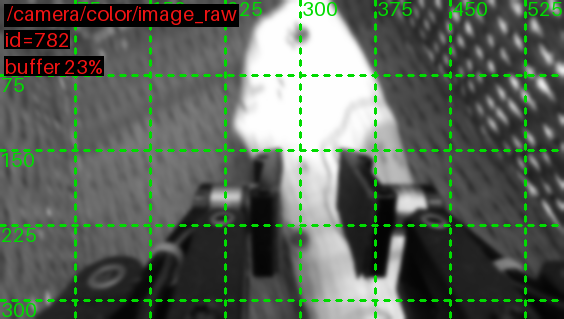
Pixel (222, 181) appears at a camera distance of 18.5 cm.
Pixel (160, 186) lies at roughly 18.8 cm from the camera.
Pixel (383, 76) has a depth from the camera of 19.6 cm.
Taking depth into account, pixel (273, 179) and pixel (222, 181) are 10.8 cm apart.
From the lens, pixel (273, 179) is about 8.3 cm away.
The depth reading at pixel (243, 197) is 8.0 cm.
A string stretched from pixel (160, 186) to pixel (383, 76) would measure 16.7 cm.
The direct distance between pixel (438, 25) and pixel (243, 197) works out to 16.9 cm.
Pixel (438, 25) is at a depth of 17.5 cm.
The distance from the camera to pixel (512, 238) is 15.7 cm.
